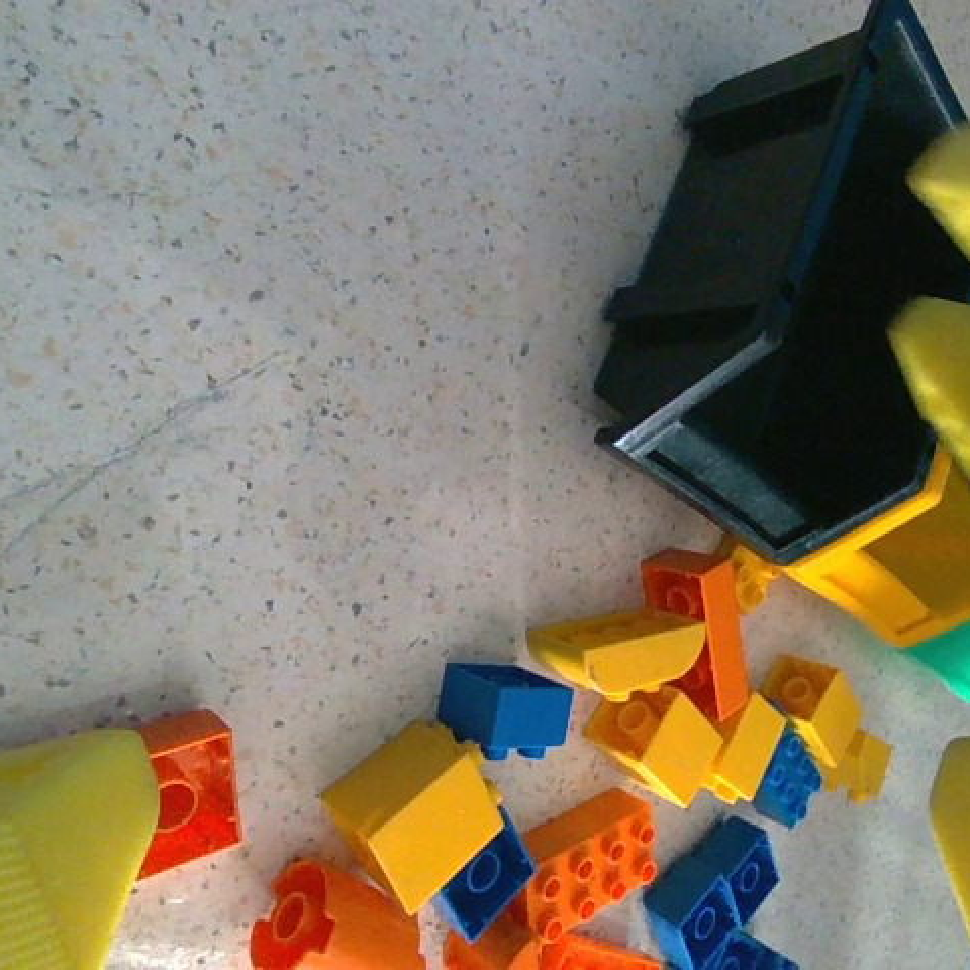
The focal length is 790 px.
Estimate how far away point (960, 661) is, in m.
0.409
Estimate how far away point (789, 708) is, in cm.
37.0
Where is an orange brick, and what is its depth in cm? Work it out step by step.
Pixel: (591, 853)
Opposite edges: (557, 819), (608, 903)
Apparent span = √((608 - 557)² + (903 - 819)²) = 98 px
Actual span ≈ 3.7 cm
Depth = focal length · actual span / apparent span = 790 · 3.7 / 98 = 29.8 cm
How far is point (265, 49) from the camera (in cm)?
21.3
